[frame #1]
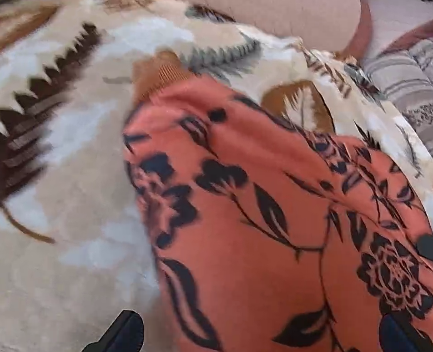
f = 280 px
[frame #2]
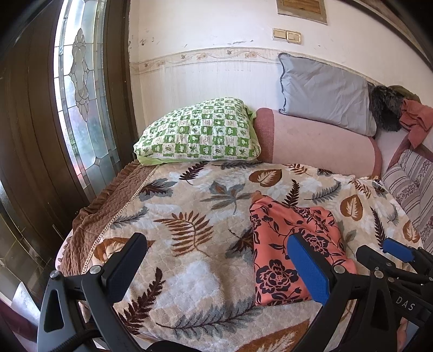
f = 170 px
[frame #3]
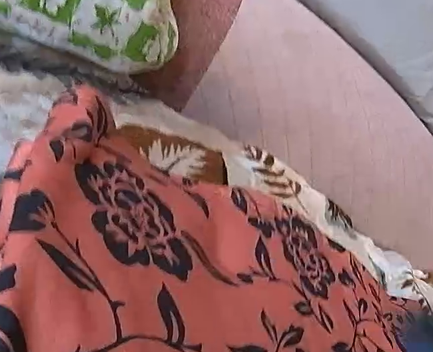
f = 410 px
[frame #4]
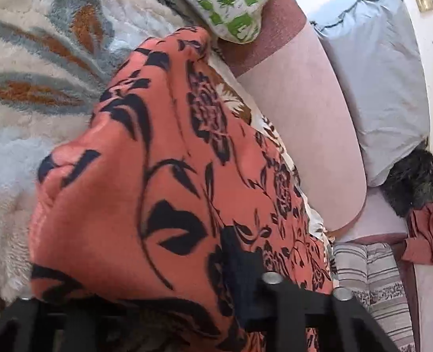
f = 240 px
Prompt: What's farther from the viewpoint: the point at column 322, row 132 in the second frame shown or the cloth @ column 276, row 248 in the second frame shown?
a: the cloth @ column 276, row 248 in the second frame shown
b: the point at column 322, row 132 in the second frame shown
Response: b: the point at column 322, row 132 in the second frame shown

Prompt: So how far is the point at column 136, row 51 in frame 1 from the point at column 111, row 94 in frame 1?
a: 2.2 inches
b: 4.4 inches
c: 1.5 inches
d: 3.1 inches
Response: d: 3.1 inches

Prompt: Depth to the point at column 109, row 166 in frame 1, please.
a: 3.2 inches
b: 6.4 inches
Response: b: 6.4 inches

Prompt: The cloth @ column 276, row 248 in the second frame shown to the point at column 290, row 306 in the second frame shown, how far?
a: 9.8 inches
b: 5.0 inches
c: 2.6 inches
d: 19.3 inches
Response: b: 5.0 inches

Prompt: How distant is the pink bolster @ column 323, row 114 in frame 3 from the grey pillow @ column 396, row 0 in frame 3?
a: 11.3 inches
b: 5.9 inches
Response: a: 11.3 inches

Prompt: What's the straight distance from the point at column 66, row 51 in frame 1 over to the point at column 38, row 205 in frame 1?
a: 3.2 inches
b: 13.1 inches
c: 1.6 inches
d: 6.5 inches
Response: d: 6.5 inches

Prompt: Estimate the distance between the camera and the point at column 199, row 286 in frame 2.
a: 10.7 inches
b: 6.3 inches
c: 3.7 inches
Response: a: 10.7 inches

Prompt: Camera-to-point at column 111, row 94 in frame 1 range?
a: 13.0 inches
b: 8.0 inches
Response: b: 8.0 inches

